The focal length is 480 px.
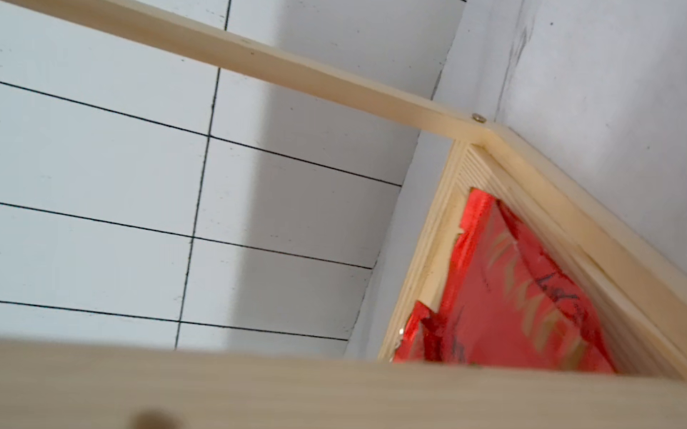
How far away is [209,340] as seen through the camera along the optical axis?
44.8 centimetres

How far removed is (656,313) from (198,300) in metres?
0.379

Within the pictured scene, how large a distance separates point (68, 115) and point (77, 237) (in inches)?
3.33

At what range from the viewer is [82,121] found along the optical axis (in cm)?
36.0

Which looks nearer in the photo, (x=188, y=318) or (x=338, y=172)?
(x=338, y=172)

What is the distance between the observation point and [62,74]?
0.346 metres

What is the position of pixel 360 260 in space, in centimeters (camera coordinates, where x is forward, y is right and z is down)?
(41.9, 1.8, 3.7)

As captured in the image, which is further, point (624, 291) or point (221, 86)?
point (221, 86)

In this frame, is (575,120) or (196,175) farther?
(196,175)

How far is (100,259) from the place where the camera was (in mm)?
405

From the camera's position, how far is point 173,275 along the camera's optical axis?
16.32 inches

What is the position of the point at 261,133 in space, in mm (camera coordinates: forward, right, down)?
(367, -52, -52)

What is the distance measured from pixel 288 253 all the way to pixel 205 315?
0.286ft

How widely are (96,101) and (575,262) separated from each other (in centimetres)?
32.4

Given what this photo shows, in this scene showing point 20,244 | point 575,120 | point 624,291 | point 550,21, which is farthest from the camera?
point 20,244

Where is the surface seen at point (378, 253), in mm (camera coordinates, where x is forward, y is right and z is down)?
(417, 33, 32)

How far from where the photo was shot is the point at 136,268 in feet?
1.346

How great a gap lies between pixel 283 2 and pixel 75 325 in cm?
28.4

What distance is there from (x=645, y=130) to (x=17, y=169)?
379 mm

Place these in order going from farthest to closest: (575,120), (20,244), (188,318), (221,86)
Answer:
(188,318)
(20,244)
(221,86)
(575,120)

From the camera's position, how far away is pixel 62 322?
0.429 m

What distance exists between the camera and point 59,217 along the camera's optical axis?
1.273 feet

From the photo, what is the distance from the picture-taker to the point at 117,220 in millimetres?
392
